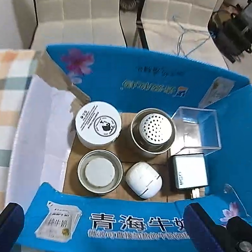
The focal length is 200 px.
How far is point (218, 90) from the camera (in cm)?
26.9
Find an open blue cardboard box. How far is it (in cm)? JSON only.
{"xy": [133, 229], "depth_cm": 22.0}
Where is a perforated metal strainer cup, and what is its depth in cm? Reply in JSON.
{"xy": [152, 132], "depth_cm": 26.4}
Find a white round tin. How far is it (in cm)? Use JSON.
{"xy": [97, 126], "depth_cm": 27.6}
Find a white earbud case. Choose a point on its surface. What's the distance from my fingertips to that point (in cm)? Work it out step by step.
Where the fingertips would meet: pixel (102, 198), depth ≈ 13.1 cm
White earbud case: pixel (143, 179), depth ≈ 27.7 cm
Ahead = object depth - fingertip depth = 27.7 - 13.1 = 14.6 cm
Right of the fingertips ≈ 5.8 cm
Down from the fingertips ≈ 1.2 cm
Distance = √(ahead² + right² + down²) = √(14.6² + 5.8² + 1.2²) = 15.8 cm
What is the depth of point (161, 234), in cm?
20.9
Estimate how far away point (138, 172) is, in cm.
28.0
